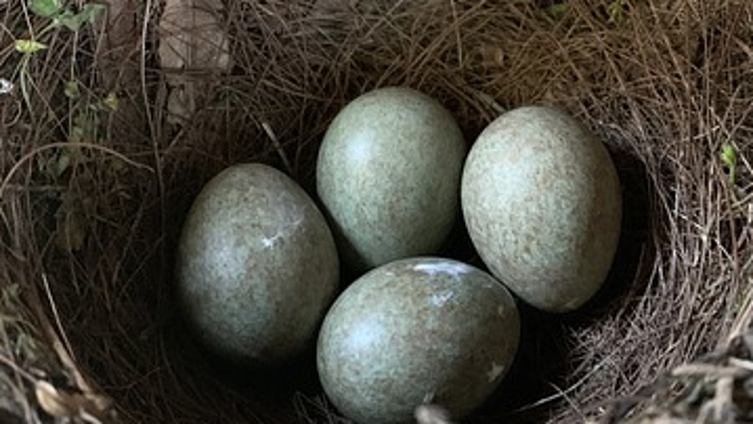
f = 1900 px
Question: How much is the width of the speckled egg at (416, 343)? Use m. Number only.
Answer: 0.022

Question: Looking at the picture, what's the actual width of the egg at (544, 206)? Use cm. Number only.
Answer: 2.2

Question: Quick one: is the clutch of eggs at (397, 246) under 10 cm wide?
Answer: Yep

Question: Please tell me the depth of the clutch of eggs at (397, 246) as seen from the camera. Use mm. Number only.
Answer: 271

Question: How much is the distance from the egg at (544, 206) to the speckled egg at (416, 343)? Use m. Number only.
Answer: 0.026

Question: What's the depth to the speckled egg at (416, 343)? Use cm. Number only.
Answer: 24.9

